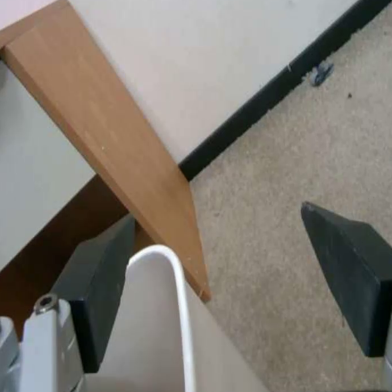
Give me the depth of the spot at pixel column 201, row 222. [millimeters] 675 mm
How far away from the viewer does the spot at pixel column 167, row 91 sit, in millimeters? 690 mm
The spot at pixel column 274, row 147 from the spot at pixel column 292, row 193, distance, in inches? 5.2 in
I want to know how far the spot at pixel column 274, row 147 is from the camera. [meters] 0.654 m
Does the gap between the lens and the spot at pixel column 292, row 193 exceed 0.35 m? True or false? true
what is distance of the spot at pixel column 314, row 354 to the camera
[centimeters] 38.4 cm
